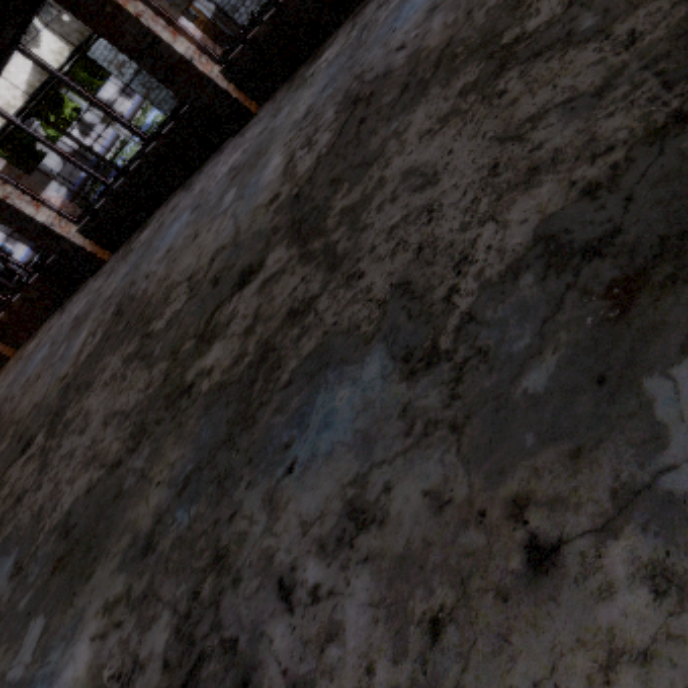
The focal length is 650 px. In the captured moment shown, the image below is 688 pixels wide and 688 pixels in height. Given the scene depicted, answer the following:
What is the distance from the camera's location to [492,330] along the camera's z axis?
8.09ft

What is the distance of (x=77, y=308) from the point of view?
1145cm

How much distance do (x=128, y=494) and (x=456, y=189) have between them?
302 cm

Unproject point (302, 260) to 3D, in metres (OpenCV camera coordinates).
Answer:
(-0.26, -0.60, 4.47)

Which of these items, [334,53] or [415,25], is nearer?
[415,25]

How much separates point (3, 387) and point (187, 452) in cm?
1036

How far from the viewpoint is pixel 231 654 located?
9.04 feet

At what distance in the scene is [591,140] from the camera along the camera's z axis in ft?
8.42

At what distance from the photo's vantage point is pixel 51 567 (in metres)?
5.08

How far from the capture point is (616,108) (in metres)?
2.54

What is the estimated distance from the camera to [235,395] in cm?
412

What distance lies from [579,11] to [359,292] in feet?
6.38

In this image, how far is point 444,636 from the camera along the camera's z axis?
1953 mm

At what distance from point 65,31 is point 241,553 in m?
24.1

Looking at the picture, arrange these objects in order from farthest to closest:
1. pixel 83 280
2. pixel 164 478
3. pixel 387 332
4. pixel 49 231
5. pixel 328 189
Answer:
pixel 83 280 > pixel 49 231 > pixel 328 189 > pixel 164 478 > pixel 387 332

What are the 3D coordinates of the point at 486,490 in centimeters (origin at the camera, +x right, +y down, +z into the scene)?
(47, 46, 209)

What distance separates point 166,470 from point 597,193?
10.4ft

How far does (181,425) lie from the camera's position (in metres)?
4.58

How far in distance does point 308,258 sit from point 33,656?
2969 mm

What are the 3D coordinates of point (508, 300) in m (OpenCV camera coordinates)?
(0.66, -0.18, 2.48)

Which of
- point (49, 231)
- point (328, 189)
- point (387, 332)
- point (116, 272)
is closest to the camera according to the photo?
point (387, 332)

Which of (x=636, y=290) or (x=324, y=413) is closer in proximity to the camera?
(x=636, y=290)

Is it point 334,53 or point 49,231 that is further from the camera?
point 49,231
